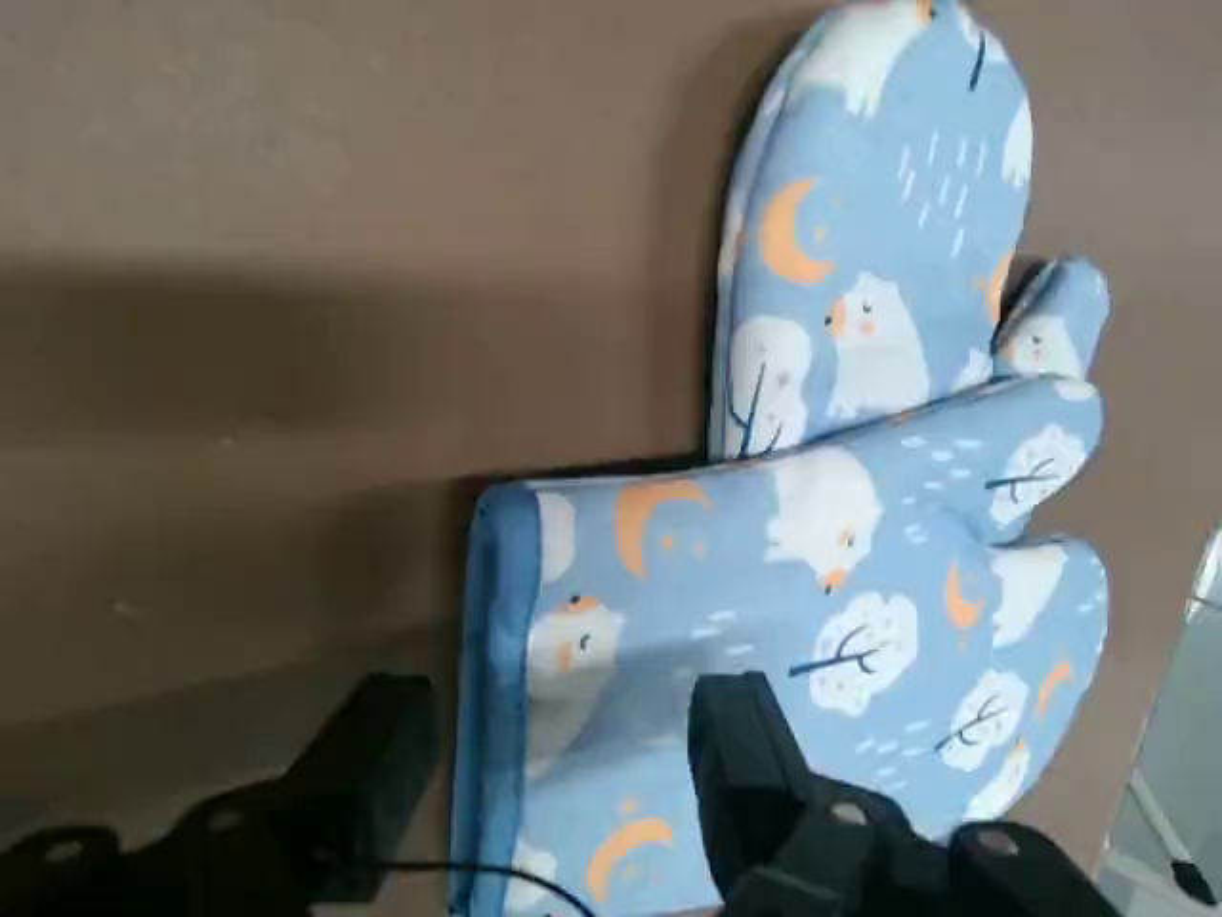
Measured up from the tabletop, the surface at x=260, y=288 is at 0.0 cm.
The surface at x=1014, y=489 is 3.4 cm above the tabletop.
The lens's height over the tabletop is 15.7 cm.
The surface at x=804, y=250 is 2.1 cm above the tabletop.
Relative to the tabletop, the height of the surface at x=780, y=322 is 2.0 cm.
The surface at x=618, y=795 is 3.4 cm above the tabletop.
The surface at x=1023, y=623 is 3.4 cm above the tabletop.
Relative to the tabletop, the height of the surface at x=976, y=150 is 1.9 cm.
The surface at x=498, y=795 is 3.2 cm above the tabletop.
